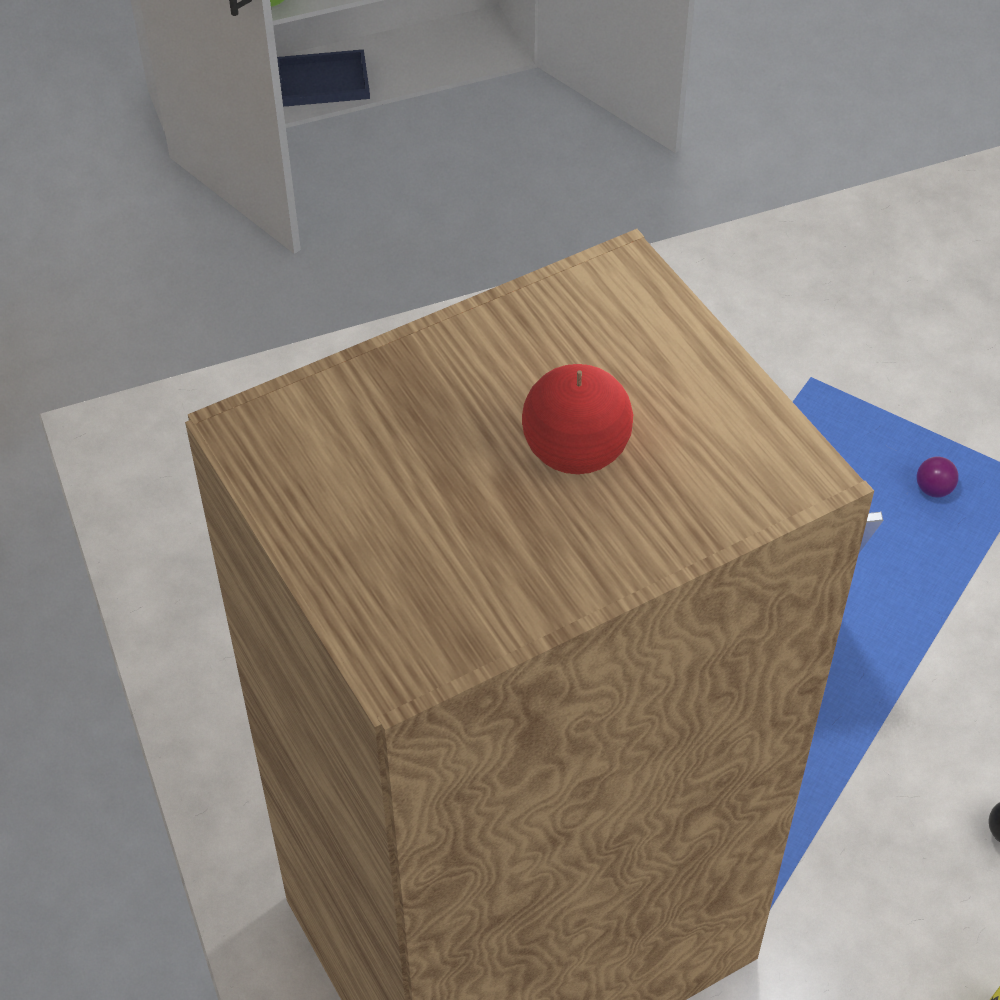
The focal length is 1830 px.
### Judging from the image, how far is pixel <330, 955> from the ball located at <937, 477> in m? Number only.
0.75

### what is distance of the ball located at <937, 477> to the camera
In m, please. Number only.
1.76

### Could you check if pixel <894, 35> is closer to the camera than 1.7 meters? Return a boolean.
false

### Which object, pixel <746, 906> or pixel <169, 9>, has more distance to the camera?
pixel <169, 9>

### does pixel <383, 532> sit closer to the lens than pixel <794, 803> does
Return a boolean.
true

### Please report the distance between the lens and pixel <330, 955>. In m, please. Number only.
1.42

